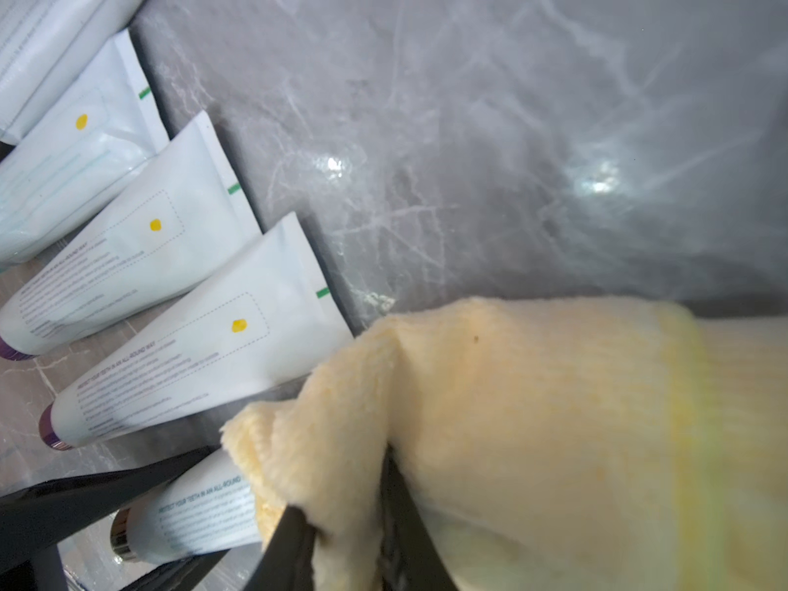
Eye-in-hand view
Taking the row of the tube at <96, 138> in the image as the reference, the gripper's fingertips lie below it.
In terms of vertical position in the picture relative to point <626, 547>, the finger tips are further up.
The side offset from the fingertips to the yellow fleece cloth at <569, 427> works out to 4.5 centimeters to the right.
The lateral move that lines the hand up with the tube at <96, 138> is 10.3 centimeters to the left.
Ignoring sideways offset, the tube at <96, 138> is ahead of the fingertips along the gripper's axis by 7.9 centimeters.
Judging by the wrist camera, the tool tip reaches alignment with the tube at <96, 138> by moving up.
